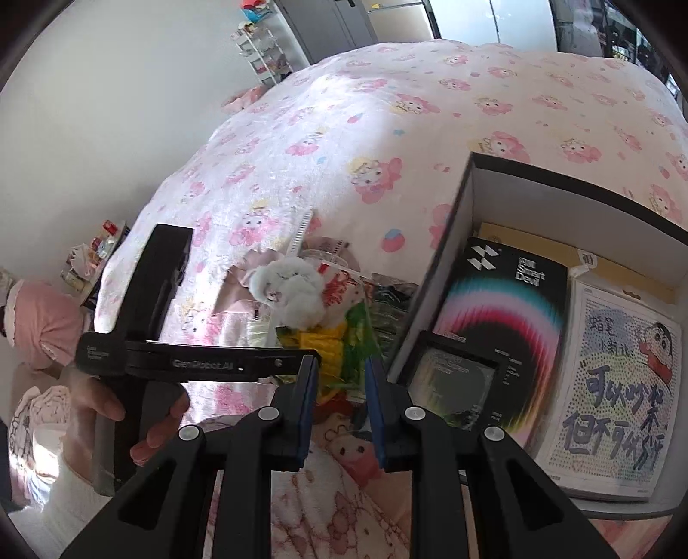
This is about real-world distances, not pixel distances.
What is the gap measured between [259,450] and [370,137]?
1.500 feet

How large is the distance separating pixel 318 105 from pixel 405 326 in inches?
25.37

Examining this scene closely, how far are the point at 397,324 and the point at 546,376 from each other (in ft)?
0.47

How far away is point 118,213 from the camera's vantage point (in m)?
1.43

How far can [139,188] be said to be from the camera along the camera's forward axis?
1497mm

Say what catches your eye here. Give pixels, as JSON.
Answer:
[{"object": "shelf", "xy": [262, 52]}, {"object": "box", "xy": [456, 241]}]

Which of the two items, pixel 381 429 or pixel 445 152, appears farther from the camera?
pixel 445 152

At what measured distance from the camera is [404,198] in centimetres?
32.0

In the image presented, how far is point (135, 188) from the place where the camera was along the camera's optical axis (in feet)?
4.82

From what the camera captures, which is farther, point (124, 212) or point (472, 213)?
point (124, 212)

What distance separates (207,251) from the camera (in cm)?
40.9

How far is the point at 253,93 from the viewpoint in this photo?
5.142ft

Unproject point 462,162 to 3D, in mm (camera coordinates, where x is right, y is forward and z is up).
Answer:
(172, 316, 187)

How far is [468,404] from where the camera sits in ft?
0.51

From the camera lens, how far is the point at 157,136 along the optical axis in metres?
1.42

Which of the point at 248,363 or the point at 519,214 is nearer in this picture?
the point at 248,363

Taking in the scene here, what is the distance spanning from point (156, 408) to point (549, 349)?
0.28m

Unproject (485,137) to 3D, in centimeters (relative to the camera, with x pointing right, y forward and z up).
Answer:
(23.2, 32.6, 25.2)
